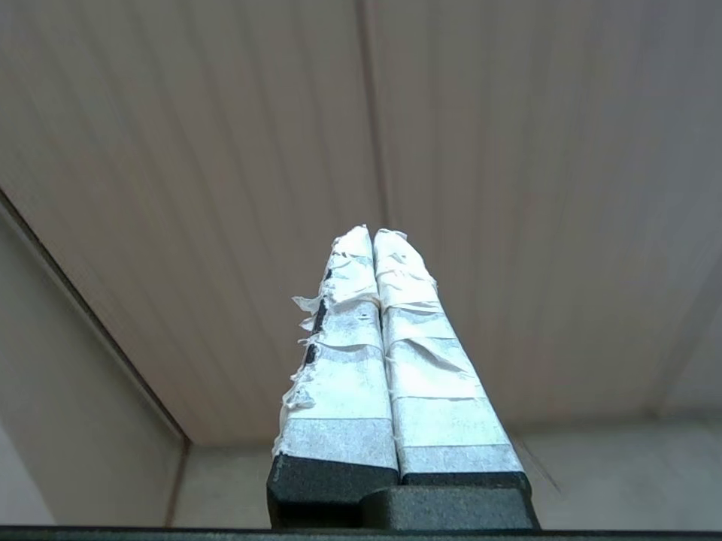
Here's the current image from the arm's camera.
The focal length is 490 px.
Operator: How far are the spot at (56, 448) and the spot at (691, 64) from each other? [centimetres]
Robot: The distance of the spot at (56, 448) from the spot at (691, 64) is about 80.2cm.
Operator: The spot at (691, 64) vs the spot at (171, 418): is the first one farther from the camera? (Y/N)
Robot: N
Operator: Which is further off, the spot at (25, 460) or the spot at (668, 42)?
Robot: Depth comparison of the spot at (25, 460) and the spot at (668, 42): the farther is the spot at (25, 460).
